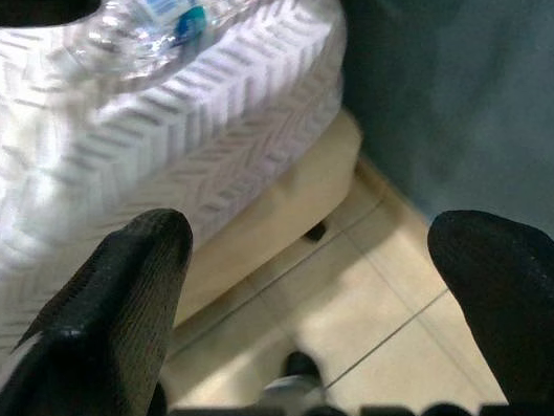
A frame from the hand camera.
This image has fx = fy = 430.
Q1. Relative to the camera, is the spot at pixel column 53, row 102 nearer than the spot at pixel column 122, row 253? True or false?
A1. False

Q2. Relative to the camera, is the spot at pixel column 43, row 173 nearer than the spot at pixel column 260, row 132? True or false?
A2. True

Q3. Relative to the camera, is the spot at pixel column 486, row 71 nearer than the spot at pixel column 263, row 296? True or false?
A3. True

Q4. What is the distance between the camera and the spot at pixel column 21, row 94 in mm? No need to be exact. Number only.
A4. 348

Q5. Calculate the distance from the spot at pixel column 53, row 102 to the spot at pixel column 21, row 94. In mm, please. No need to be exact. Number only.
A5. 30

